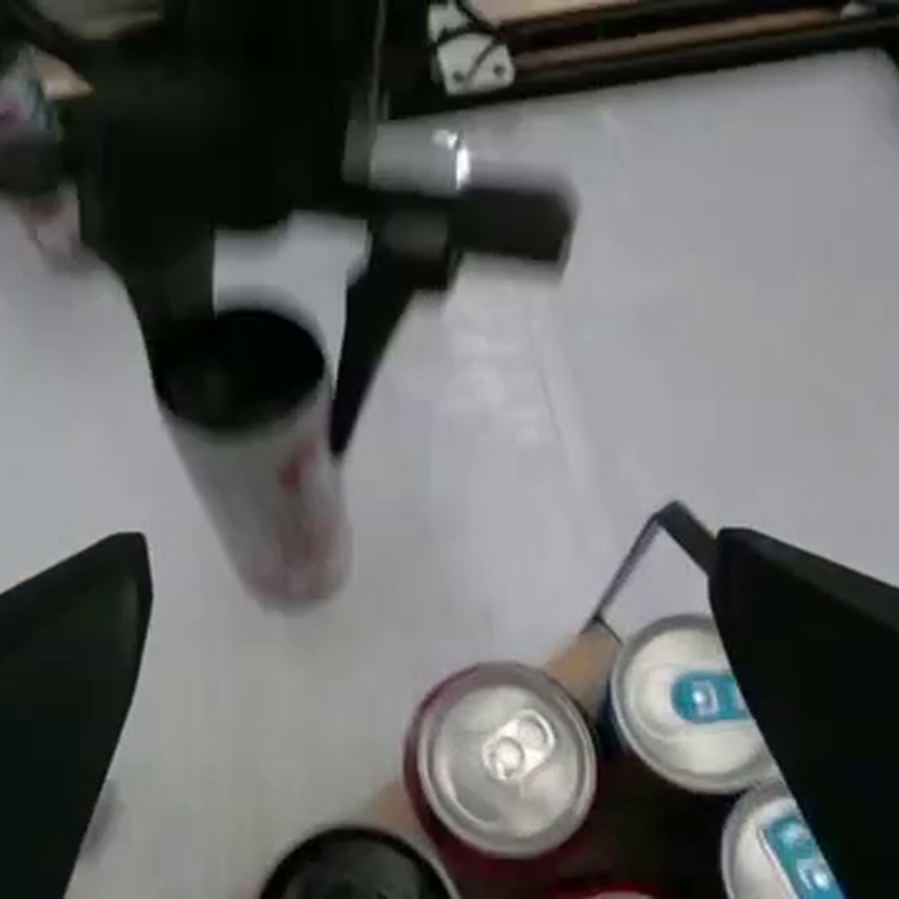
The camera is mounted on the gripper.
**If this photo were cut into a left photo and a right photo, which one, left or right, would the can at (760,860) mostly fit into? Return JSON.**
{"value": "right"}

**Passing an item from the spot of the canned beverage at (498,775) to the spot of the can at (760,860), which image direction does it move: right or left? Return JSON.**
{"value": "right"}

